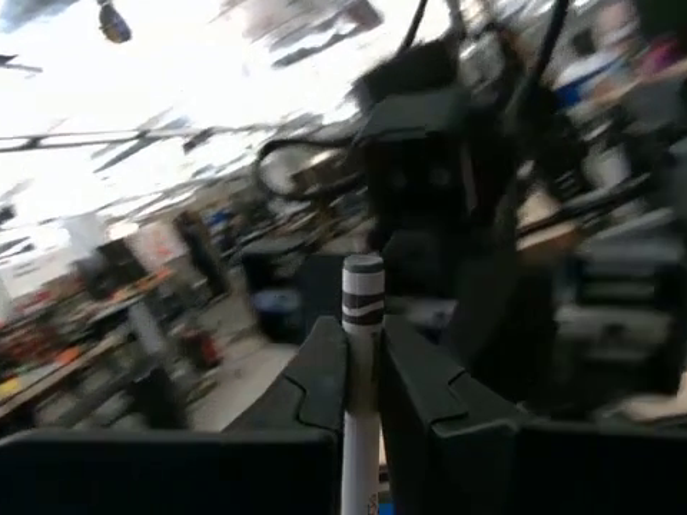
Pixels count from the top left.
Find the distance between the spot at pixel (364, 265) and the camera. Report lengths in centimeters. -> 9.5 centimeters
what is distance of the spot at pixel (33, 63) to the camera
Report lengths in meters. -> 3.867 meters
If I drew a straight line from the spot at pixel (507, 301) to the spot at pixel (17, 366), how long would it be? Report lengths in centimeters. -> 433.8 centimeters
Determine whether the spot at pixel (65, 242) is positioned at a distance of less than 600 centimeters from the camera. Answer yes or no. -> yes
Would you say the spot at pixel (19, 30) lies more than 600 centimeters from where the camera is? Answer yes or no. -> no
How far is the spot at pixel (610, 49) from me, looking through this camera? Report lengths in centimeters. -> 371.9 centimeters
